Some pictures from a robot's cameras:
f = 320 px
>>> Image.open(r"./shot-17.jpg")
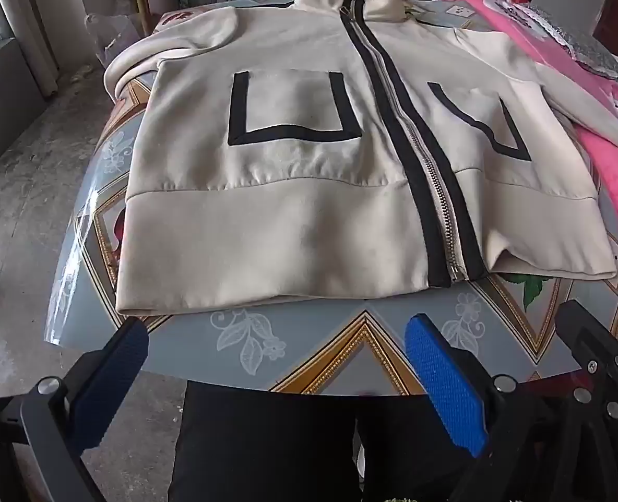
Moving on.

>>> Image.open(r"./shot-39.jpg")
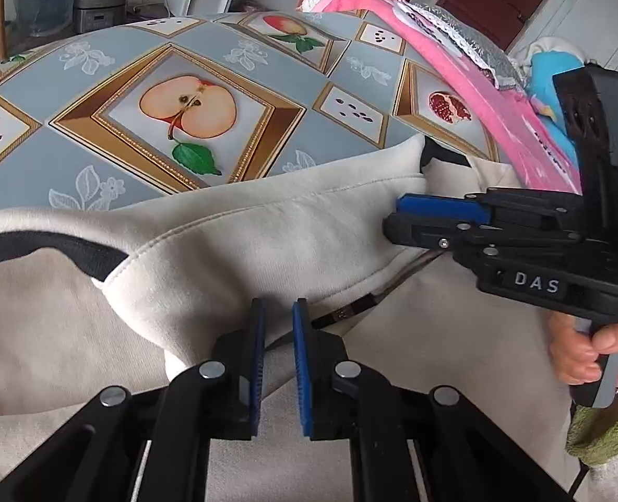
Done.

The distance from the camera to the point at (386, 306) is 146 millimeters.
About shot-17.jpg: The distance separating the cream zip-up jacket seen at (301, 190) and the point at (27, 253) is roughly 934 millimeters.
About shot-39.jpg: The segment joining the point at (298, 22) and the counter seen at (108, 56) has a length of 254 millimeters.
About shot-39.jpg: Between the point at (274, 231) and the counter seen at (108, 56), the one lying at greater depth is the counter seen at (108, 56).
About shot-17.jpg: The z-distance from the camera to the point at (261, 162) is 233 millimeters.
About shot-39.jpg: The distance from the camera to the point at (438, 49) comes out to 418 millimeters.
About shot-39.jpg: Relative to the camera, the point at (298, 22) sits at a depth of 333 millimeters.
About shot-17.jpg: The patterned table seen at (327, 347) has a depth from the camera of 183 millimeters.
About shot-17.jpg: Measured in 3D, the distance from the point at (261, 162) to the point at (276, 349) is 136 millimeters.
